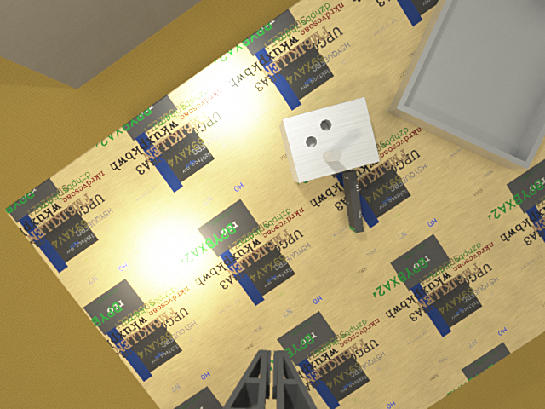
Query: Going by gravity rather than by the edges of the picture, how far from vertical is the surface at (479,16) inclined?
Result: 90 deg
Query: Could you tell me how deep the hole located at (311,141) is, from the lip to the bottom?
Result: 2.0 centimeters
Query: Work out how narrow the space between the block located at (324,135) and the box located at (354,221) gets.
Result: 0.5 centimeters
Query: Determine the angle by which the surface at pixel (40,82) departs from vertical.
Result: 90 deg
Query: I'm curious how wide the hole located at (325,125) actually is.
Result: 1.2 centimeters
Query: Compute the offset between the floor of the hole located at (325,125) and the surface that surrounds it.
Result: 2.3 centimeters
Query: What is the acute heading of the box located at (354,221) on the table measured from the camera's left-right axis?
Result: 81 deg
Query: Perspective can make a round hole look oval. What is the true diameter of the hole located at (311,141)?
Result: 1.2 centimeters
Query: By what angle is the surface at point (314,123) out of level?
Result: 0 deg
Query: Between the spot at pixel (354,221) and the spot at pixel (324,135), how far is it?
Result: 11.7 centimeters
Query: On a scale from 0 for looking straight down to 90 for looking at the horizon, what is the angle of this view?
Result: 6 deg
